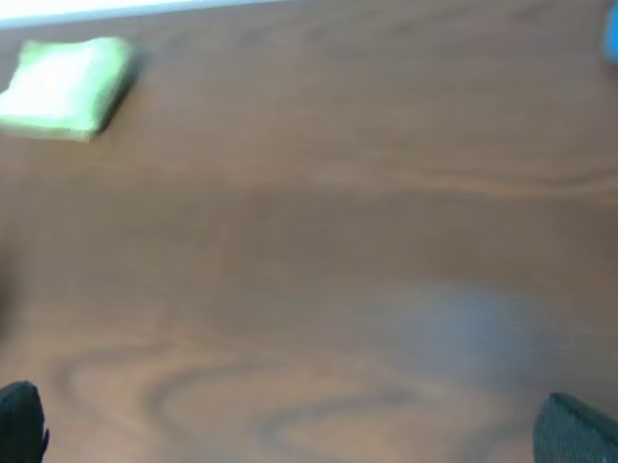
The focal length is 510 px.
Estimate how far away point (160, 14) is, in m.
0.761
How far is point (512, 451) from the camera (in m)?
0.314
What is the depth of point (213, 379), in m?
0.394
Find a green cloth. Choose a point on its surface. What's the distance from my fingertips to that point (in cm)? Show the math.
Where the fingertips would meet: at (283, 429), depth ≈ 9.5 cm
Green cloth: at (55, 102), depth ≈ 60.9 cm
Ahead = object depth - fingertip depth = 60.9 - 9.5 = 51.4 cm
Right of the fingertips ≈ -27.6 cm
Down from the fingertips ≈ -20.5 cm
Straight-line distance = sqrt(ahead^2 + right^2 + down^2) = sqrt(51.4^2 + (-27.6)^2 + (-20.5)^2) = 61.8 cm
